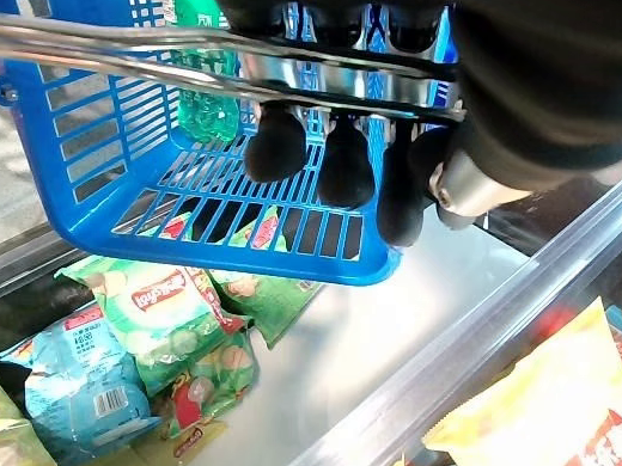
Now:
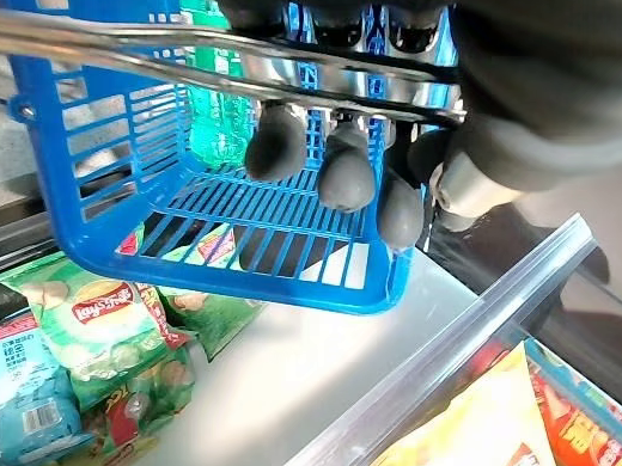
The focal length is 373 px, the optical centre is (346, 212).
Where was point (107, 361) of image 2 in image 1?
[168, 346]
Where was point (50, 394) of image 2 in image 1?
[118, 379]
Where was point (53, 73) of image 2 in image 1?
hidden
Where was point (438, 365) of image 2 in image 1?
[497, 325]
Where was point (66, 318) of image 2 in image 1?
[127, 306]
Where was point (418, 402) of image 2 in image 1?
[475, 366]
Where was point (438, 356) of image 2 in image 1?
[496, 316]
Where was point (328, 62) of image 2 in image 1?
on the gripper
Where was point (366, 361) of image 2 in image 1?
[427, 342]
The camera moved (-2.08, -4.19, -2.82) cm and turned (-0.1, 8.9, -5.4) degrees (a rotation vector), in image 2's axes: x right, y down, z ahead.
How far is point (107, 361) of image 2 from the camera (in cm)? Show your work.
Match in image 1: (168, 346)
Lens distortion: small
With the camera's turn undone = (168, 346) rotated by (0.1, -8.9, 5.4) degrees = (77, 336)
Shift in x = 77 - 107 = -30 px
Pixels from centre = 77 - 346 = -269 px
Depth = (focal length * move right - pixels from centre * move ahead) / shift = (373 * (-2.08) - (-269) * (-2.82)) / (-30) = (-775.84 - 758.58) / (-30) = -1534.42 / (-30) = 51.1 cm
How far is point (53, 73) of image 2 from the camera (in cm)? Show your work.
Match in image 1: hidden, so can't triangulate
Depth by eye ~ 23.4 cm
